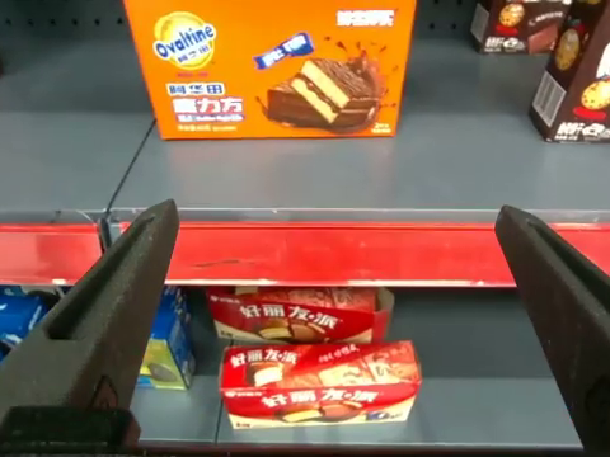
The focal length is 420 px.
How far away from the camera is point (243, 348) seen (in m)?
0.51

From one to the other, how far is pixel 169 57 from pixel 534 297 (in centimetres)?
24.8

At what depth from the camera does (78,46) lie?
17.38 inches

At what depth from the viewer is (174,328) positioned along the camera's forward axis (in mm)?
522

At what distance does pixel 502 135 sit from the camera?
32.6 cm

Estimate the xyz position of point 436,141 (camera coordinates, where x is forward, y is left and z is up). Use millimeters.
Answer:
(316, -100, 66)

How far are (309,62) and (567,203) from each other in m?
0.19

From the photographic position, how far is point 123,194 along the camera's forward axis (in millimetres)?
269

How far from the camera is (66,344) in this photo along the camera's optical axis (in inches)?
2.95

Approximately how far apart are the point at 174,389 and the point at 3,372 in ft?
1.78

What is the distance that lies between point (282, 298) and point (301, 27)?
1.142ft

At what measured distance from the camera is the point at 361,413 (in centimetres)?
51.2

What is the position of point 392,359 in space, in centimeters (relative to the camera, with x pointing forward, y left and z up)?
(48.8, -10.2, -15.4)

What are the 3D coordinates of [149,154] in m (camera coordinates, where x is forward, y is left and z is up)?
(0.301, 0.111, 0.053)

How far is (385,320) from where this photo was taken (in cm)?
55.4

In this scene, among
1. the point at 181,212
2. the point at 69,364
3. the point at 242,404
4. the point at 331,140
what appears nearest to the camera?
the point at 69,364

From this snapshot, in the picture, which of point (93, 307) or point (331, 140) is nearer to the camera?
point (93, 307)

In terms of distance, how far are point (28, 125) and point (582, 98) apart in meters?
0.42

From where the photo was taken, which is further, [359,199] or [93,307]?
[359,199]

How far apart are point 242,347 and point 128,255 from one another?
43.3cm

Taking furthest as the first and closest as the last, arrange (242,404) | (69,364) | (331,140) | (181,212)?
(242,404), (331,140), (181,212), (69,364)

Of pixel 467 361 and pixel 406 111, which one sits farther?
pixel 467 361

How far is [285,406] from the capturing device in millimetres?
492
